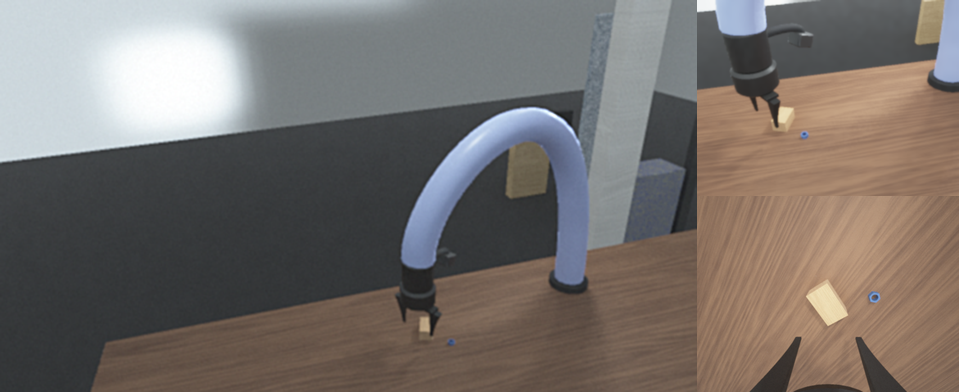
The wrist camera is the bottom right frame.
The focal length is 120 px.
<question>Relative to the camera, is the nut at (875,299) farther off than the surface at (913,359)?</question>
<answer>no</answer>
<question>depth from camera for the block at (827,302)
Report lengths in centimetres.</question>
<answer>I'd estimate 13.7 centimetres.</answer>
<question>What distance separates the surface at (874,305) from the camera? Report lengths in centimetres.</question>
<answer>16.3 centimetres from the camera.</answer>
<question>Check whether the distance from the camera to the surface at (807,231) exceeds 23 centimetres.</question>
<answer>no</answer>
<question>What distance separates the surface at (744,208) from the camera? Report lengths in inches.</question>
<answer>Approximately 5.0 inches.</answer>
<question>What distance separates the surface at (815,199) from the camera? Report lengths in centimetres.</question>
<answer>That's 12.4 centimetres.</answer>
